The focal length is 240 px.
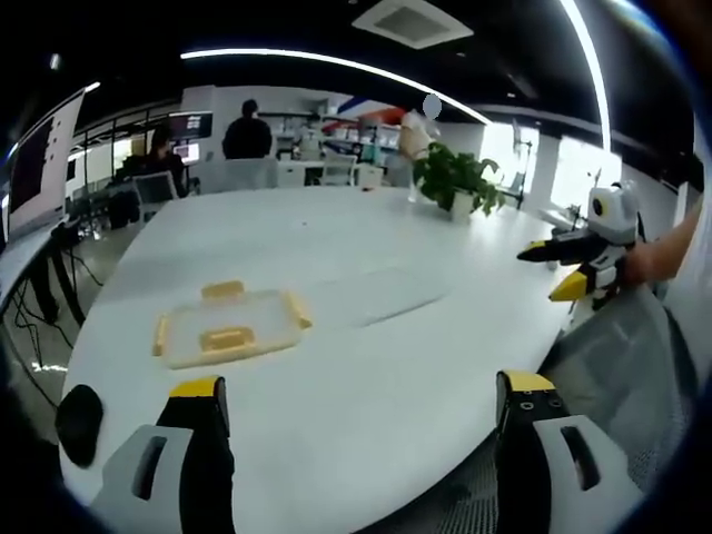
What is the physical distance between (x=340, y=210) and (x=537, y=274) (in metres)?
0.634

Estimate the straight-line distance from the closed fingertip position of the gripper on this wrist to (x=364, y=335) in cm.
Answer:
15.4

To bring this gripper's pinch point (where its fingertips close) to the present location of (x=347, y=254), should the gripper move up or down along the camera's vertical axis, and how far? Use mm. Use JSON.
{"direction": "up", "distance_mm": 77}

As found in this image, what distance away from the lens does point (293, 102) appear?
406.6cm

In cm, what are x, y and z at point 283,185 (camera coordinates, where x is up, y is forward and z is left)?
(103.0, 272.7, 99.3)

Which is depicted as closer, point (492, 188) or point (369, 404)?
point (369, 404)

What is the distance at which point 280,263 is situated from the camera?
406 millimetres

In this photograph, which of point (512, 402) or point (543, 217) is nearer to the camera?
point (512, 402)

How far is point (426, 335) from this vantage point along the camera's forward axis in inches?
11.23

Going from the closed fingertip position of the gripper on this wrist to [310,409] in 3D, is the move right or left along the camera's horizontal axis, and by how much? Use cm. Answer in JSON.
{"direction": "left", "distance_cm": 4.3}

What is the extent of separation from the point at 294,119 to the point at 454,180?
4.910 metres

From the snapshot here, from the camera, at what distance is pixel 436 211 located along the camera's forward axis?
94.7 cm

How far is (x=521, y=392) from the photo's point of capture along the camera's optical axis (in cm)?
7.3

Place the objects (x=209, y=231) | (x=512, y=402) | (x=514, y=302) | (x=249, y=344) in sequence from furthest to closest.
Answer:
(x=209, y=231) > (x=514, y=302) > (x=249, y=344) > (x=512, y=402)

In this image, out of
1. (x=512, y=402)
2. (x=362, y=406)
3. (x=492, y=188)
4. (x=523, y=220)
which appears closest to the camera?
(x=512, y=402)

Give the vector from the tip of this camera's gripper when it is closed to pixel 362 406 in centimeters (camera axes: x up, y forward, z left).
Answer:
(-7.6, 6.5, -0.2)

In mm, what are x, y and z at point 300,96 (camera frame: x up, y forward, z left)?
(3741, 4052, 1343)

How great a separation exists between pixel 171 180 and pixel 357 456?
2.097 m

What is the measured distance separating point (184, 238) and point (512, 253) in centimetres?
91.1

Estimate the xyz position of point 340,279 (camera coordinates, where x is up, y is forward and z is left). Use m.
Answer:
(-0.020, 0.381, 0.034)

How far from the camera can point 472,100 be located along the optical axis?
12.532 ft

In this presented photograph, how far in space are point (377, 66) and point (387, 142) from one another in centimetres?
186.2

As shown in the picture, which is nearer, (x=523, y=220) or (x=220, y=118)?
(x=523, y=220)

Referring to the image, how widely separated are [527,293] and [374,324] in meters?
0.355

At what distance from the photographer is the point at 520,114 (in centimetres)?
343.7

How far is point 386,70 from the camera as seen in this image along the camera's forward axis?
3.402 metres

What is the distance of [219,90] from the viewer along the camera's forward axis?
3.112 m
